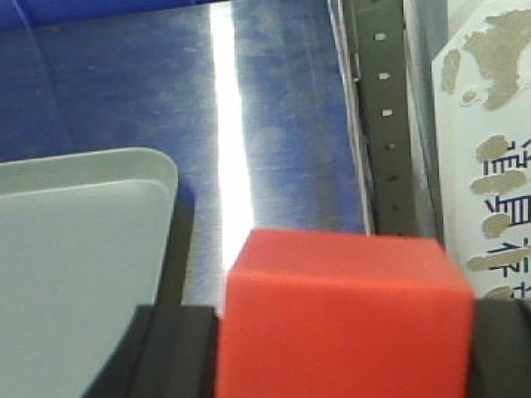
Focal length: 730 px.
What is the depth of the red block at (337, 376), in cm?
9.4
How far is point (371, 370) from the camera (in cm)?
9.4
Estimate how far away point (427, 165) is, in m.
1.038
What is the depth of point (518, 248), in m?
1.054
